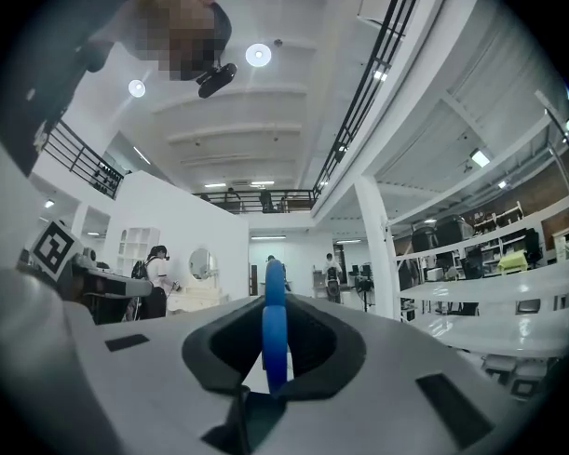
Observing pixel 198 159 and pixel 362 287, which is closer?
pixel 362 287

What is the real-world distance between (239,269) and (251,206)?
2.68 meters

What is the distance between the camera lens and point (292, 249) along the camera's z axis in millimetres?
5257

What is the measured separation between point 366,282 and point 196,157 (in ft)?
25.49

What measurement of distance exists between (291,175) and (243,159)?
2722mm

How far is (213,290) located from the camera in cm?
204.6

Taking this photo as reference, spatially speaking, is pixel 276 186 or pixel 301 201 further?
pixel 276 186

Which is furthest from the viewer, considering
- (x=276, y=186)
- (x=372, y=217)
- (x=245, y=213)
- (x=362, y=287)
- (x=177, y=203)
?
(x=276, y=186)

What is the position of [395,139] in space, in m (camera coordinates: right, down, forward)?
(1.246, -0.968, 1.177)

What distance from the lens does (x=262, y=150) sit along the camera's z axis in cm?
573.9

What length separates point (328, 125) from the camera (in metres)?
4.74

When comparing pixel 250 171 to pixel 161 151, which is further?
pixel 250 171

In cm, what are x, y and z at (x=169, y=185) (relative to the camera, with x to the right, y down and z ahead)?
(-267.2, -96.5, 259.2)

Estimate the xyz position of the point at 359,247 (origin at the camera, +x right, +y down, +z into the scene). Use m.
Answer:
(3.590, 0.940, 6.254)

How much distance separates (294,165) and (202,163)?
182.19 inches

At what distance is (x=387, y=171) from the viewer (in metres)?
2.13

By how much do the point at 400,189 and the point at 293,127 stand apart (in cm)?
432.5

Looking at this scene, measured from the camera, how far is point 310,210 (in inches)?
174.35

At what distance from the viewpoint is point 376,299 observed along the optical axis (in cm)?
154.9

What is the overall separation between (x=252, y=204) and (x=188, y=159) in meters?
4.31

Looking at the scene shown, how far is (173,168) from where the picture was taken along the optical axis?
5.34 m

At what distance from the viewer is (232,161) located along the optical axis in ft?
20.25

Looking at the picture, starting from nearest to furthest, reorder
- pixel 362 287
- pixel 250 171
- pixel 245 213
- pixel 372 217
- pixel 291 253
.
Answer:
pixel 372 217 → pixel 362 287 → pixel 245 213 → pixel 291 253 → pixel 250 171
